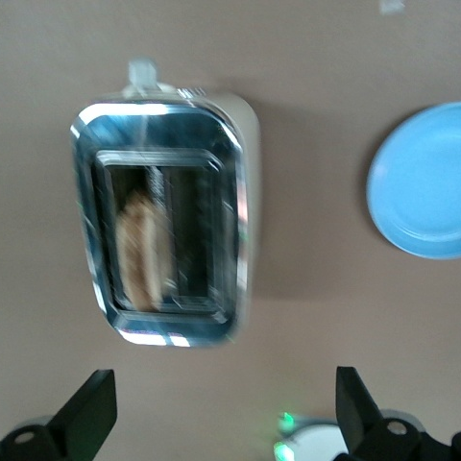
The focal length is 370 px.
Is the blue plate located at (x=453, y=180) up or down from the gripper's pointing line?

Up.

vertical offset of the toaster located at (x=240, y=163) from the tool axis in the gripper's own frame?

Up: 10.8 cm.

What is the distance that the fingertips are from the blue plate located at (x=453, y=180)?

42.5 cm.

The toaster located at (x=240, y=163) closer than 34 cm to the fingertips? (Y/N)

Y.

